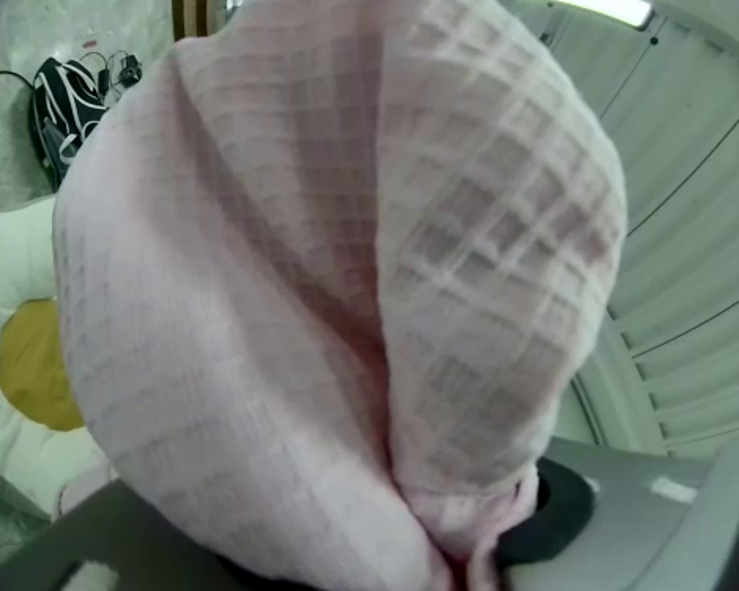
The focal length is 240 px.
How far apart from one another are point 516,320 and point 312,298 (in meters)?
0.09

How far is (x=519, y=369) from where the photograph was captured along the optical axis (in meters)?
0.07

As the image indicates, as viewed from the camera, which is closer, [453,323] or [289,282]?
[453,323]

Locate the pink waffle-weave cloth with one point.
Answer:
(349, 273)

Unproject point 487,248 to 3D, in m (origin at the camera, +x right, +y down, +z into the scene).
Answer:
(0.037, -0.015, 0.068)

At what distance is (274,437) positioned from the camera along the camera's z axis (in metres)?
0.08

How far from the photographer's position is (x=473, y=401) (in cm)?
7.6

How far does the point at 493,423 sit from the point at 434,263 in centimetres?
6.4

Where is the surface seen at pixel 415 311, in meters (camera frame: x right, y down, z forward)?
(0.016, 0.006, 0.083)

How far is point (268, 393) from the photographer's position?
0.294 feet

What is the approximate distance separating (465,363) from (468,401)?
16mm

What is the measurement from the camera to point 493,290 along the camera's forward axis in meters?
0.07

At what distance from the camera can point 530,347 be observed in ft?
0.21

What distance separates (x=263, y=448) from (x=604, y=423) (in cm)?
204.5

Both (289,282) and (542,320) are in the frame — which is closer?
(542,320)

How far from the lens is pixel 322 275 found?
0.12 meters

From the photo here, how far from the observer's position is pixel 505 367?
0.07 m

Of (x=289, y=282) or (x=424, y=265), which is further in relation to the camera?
(x=289, y=282)
